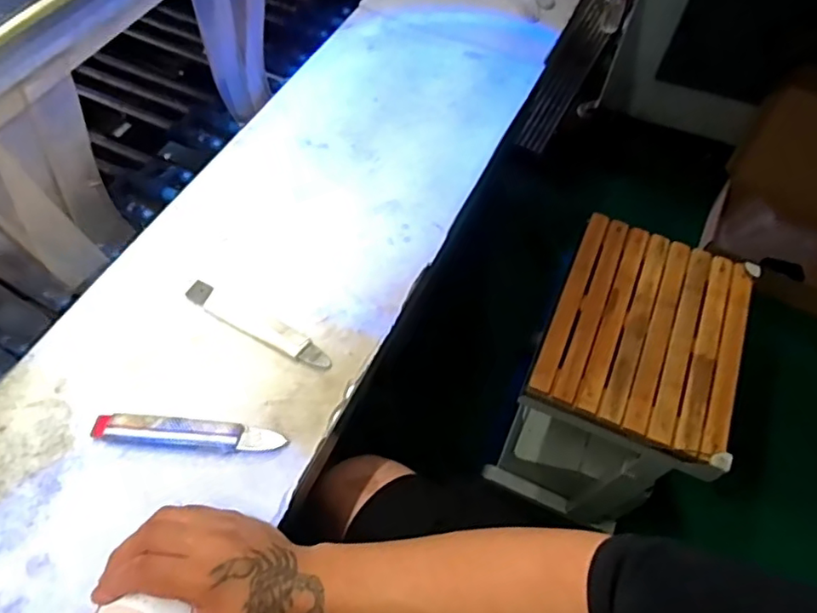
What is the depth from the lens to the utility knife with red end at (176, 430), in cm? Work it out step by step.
Edges: (94, 424), (288, 440)
True size across the view ≈ 17.4 cm
Size in pixels = √((288 - 94)² + (440 - 424)²) = 195 px
Focal length ≈ 590 px
Distance from the camera = focal length × true size / size in pixels = 590 × 17.4 / 195 = 52.6 cm
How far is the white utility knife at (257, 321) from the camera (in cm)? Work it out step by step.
Edges: (189, 287), (331, 363)
True size across the view ≈ 16.1 cm
Size in pixels = √((331 - 189)² + (363 - 287)²) = 161 px
Distance from the camera = focal length × true size / size in pixels = 590 × 16.1 / 161 = 59.0 cm
